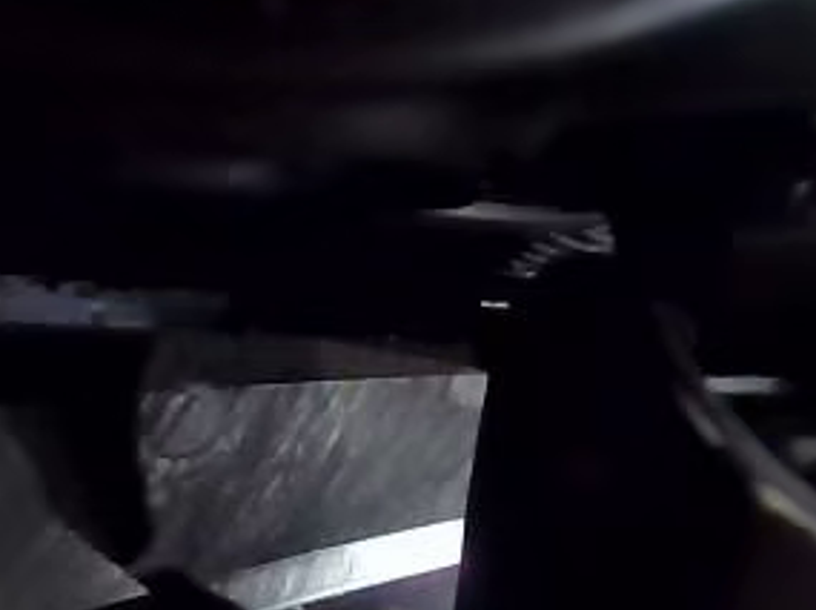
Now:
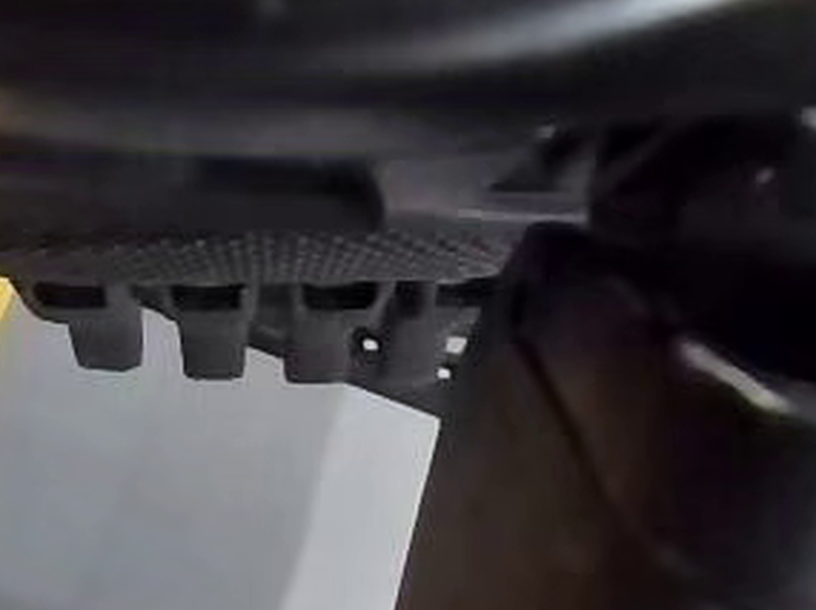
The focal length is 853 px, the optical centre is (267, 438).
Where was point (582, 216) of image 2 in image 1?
on the gripper
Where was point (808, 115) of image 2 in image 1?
on the gripper
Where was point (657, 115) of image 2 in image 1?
on the gripper
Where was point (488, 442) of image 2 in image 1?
on the gripper
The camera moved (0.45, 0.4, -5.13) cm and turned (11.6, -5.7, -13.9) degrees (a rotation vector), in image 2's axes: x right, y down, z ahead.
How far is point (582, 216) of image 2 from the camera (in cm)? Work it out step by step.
Same point in image 1: it moves with the camera, so can't triangulate
Depth ≈ 5.8 cm
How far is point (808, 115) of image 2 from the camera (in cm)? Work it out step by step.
Same point in image 1: it moves with the camera, so can't triangulate
Depth ≈ 5.1 cm
